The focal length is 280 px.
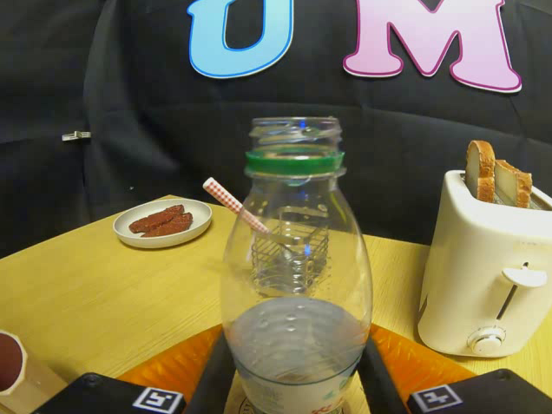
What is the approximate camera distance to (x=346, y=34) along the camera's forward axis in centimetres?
44.0

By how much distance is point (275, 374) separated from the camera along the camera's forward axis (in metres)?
0.089

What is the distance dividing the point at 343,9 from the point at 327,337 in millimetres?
613

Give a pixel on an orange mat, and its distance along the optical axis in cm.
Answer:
(421,370), 8.2 cm

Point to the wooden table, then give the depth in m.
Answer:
[82,296], 0.299 m

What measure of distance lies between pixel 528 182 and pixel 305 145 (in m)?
0.232

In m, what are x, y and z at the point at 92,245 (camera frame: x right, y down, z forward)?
(-0.352, 0.081, 0.458)

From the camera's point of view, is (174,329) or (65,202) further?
(65,202)

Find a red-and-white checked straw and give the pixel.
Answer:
(232,202)

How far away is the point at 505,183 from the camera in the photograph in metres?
0.215

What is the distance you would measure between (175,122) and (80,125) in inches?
17.98

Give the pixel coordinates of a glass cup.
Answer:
(291, 248)

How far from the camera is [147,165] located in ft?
2.650

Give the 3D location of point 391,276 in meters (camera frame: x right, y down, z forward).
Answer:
(0.156, 0.109, 0.353)

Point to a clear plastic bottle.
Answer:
(295,296)

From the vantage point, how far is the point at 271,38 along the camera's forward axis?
50.8cm

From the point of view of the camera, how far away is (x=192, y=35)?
586 mm

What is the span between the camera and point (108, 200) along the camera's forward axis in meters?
0.891

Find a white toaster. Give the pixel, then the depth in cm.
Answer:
[490, 279], 16.0 cm

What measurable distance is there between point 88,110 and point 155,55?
1.171 ft

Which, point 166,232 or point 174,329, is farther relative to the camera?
point 166,232

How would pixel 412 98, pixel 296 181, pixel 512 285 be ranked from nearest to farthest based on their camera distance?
pixel 296 181 < pixel 512 285 < pixel 412 98

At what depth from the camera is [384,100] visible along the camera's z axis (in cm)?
45.7
